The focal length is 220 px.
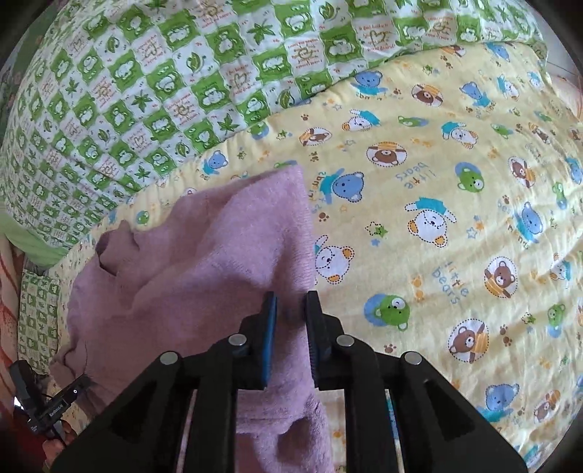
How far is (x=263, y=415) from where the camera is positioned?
10.3 cm

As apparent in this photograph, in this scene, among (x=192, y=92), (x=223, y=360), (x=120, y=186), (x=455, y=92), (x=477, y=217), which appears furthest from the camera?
(x=120, y=186)

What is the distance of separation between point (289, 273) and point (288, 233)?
0.026 m

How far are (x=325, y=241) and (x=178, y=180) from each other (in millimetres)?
223

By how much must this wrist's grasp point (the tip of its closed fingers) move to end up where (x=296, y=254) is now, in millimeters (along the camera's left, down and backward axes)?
(-3, -28, -10)

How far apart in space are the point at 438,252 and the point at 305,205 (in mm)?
96

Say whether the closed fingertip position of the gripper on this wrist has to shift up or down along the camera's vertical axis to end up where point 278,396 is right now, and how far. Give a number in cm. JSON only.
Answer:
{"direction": "down", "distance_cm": 5.4}

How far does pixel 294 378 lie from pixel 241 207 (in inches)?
4.55

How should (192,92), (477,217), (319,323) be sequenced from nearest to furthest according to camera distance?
(319,323) → (477,217) → (192,92)

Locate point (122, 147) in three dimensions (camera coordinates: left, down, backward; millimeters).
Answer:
(237, -131, -232)

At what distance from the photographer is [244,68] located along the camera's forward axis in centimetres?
18.4

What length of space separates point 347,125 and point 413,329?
0.601 ft

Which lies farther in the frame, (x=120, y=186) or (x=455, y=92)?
(x=120, y=186)

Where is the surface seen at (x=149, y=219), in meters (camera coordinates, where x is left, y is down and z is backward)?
(0.197, -0.029, -0.272)

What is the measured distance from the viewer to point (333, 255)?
15.1 cm

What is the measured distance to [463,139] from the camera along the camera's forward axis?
5.28 inches

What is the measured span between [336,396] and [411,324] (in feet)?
0.227

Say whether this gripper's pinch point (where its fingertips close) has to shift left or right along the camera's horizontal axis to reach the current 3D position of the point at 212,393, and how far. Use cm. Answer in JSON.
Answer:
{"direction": "left", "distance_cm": 2.4}

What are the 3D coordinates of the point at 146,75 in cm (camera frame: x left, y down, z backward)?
(16.5, -19.0, -16.5)

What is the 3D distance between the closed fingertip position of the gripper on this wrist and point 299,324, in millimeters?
14

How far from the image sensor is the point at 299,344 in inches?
4.66

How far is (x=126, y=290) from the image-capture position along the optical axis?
0.202 metres

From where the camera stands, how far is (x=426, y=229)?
0.423ft

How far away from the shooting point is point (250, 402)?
0.350 feet

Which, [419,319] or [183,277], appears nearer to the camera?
[419,319]

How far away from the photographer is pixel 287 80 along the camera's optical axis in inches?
7.92
